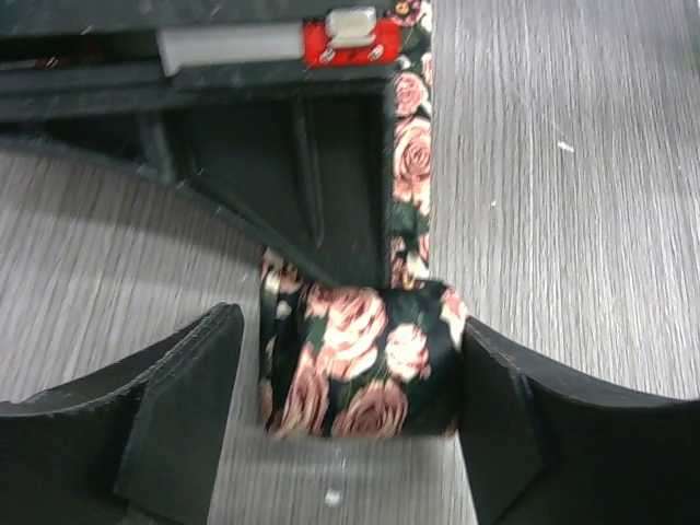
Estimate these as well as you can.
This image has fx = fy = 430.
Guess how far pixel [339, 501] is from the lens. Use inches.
5.6 in.
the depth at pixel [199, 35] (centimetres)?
8.7 cm.
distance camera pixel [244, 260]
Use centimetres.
16.1 cm.
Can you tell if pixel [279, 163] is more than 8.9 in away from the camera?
No.
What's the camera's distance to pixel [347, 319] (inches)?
5.0 in.
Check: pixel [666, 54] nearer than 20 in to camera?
Yes.
